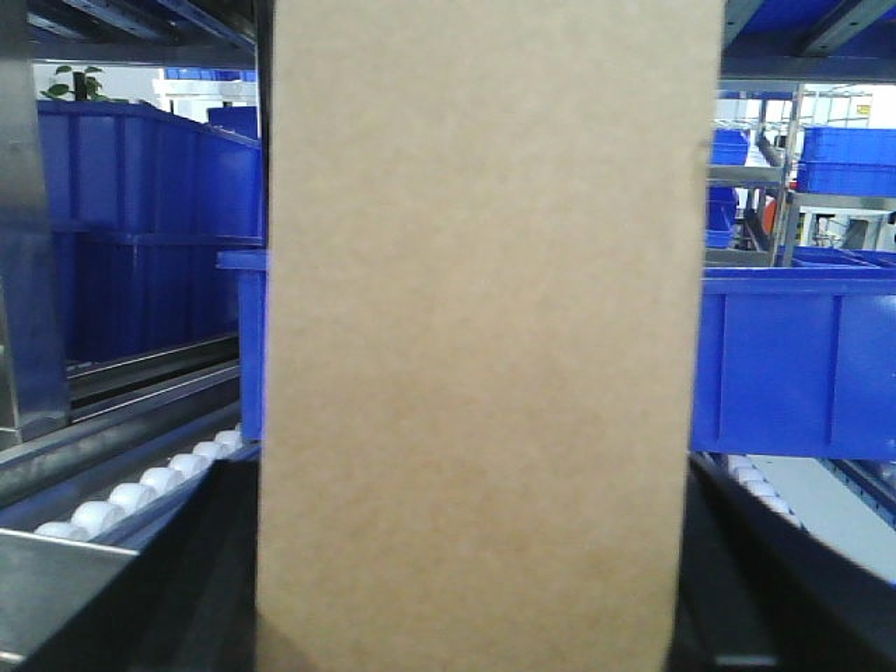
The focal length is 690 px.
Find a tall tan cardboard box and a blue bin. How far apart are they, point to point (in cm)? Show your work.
Tall tan cardboard box: pixel (483, 321), depth ≈ 7.8 cm
Blue bin: pixel (797, 350), depth ≈ 65.7 cm
Gap in the image plane ≈ 32.7 cm
Depth gap = 65.7 − 7.8 = 57.9 cm
Total distance = √(gap in the image plane² + depth gap²) = √(32.7² + 57.9²) = 66.5 cm
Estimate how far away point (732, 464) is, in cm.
64.6
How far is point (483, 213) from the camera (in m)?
0.078
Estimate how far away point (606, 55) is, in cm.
7.6
